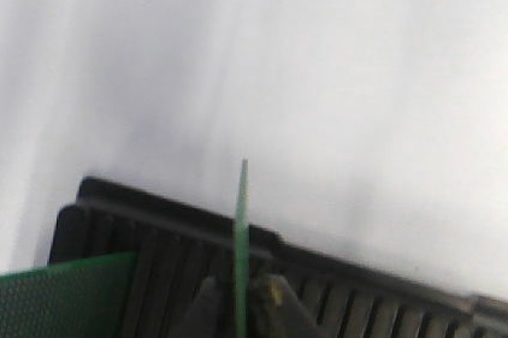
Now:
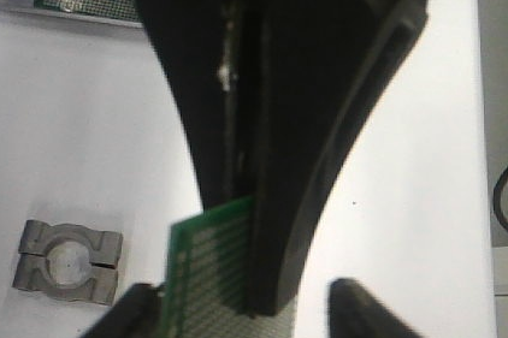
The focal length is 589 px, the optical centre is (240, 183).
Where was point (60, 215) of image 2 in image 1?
out of view
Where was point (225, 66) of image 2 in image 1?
moved
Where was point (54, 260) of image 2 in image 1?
out of view
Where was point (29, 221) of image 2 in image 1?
out of view
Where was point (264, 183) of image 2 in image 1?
moved
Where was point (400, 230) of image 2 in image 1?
out of view
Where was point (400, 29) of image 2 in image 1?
moved
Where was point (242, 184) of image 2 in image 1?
moved
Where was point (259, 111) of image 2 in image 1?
moved
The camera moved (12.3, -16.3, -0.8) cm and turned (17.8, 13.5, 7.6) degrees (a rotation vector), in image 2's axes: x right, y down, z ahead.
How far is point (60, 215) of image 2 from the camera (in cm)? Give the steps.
In image 1: out of view, so can't triangulate
Depth by eye ≈ 33.4 cm
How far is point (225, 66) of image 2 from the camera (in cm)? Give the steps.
In image 1: it moved, so can't triangulate
Depth by eye ≈ 10.9 cm
